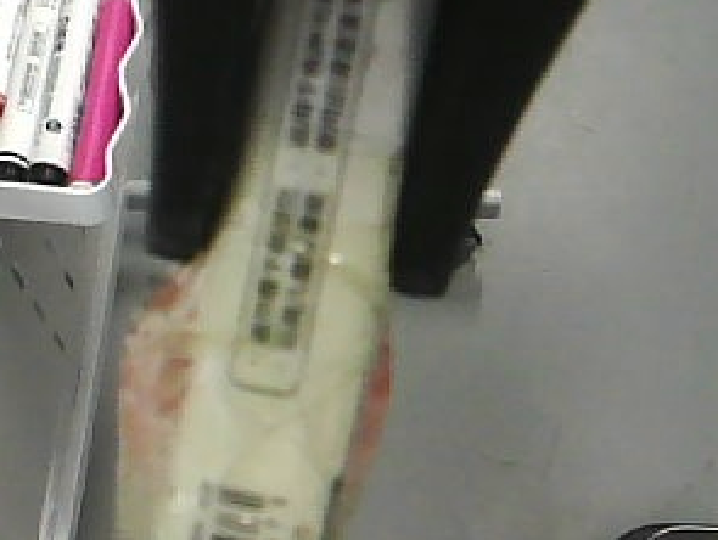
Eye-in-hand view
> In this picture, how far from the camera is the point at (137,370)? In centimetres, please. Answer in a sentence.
The point at (137,370) sits 10.6 cm from the camera.
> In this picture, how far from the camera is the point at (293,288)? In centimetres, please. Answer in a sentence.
The point at (293,288) sits 9.8 cm from the camera.
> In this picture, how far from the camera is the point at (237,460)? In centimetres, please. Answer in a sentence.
The point at (237,460) sits 9.8 cm from the camera.
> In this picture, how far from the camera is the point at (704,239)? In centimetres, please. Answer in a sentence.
The point at (704,239) sits 122.1 cm from the camera.
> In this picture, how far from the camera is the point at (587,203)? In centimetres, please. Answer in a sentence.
The point at (587,203) sits 124.1 cm from the camera.
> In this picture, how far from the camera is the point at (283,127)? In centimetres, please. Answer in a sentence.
The point at (283,127) sits 9.7 cm from the camera.
